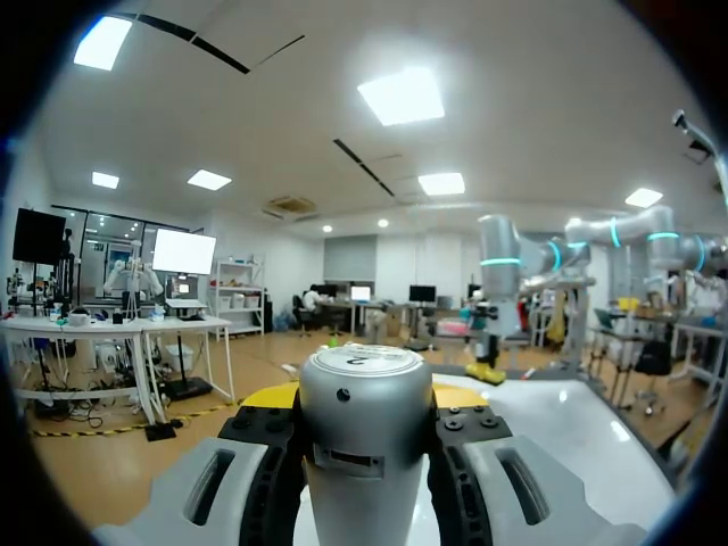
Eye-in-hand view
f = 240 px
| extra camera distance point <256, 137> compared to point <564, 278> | 1.7 feet |
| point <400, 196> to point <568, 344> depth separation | 7.1 feet |
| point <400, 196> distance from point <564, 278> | 9.4 feet |
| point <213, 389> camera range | 6.0 feet |
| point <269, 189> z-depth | 11.4 feet |
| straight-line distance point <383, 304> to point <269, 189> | 10.3 feet |
